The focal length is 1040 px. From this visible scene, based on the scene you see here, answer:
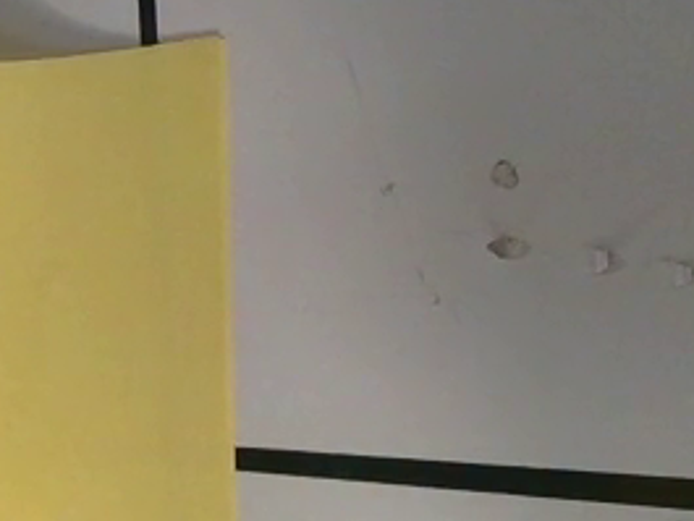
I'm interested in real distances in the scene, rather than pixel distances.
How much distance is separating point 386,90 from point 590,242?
0.122ft

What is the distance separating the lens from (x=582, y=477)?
0.13 metres

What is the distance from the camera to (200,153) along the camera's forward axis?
0.17m

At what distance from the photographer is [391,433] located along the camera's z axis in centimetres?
15.0

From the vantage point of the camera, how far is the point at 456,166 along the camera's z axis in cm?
14.4

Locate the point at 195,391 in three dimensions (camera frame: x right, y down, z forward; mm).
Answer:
(-25, 22, 170)

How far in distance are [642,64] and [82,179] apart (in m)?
0.10

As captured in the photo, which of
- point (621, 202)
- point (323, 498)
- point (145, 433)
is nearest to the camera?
point (621, 202)

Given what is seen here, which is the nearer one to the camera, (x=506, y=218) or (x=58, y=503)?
(x=506, y=218)

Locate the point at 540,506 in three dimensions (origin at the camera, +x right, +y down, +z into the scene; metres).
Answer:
(0.026, 0.033, 0.138)

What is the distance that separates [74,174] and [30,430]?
0.163ft

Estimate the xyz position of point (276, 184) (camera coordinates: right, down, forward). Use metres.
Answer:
(-0.011, -0.011, 0.160)

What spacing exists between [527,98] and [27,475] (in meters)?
0.12

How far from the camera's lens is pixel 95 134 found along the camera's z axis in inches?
7.12

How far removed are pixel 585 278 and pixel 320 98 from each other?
0.05 m

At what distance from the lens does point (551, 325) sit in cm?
13.6

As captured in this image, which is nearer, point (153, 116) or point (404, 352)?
point (404, 352)

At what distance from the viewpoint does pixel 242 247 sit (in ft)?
0.54

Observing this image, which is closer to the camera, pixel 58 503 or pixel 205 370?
pixel 205 370

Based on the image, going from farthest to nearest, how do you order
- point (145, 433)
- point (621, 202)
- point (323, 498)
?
1. point (145, 433)
2. point (323, 498)
3. point (621, 202)

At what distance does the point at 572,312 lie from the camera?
5.31 inches

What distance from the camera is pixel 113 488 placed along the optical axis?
181 millimetres

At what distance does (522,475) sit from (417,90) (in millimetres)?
55
